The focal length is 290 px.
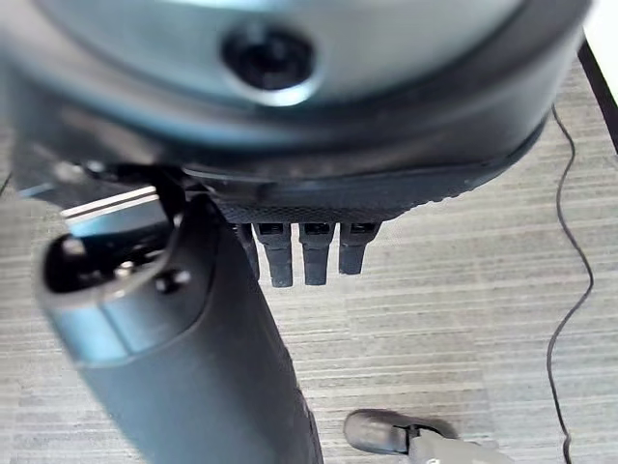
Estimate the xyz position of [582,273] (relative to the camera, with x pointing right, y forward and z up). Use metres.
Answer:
(0.561, 0.592, -0.063)

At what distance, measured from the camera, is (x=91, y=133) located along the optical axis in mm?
50

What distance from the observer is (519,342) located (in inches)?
22.44

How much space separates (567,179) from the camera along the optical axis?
2.138ft

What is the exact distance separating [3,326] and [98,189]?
3.554 feet

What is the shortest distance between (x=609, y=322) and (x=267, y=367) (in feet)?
2.571

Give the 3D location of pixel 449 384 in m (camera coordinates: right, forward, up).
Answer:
(0.274, 0.566, -0.276)

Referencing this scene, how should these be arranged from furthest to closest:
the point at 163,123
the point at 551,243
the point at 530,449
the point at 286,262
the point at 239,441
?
the point at 551,243, the point at 530,449, the point at 286,262, the point at 239,441, the point at 163,123

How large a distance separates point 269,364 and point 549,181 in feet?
2.691

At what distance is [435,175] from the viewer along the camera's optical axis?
0.067m

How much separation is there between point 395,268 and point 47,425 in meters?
0.888

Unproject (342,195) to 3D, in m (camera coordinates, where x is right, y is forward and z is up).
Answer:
(0.008, 0.070, 0.011)

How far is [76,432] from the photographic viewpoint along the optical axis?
65.7cm

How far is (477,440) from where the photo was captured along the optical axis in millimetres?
543

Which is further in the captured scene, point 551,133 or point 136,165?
point 551,133

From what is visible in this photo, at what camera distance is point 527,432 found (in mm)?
532

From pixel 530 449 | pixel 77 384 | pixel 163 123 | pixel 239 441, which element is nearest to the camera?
pixel 163 123

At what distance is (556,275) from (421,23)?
0.747 metres

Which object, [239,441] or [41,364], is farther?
[41,364]

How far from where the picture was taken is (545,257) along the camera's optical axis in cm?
61.0

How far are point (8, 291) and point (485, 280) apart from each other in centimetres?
121.3

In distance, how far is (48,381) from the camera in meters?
0.702

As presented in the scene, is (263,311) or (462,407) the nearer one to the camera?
(263,311)
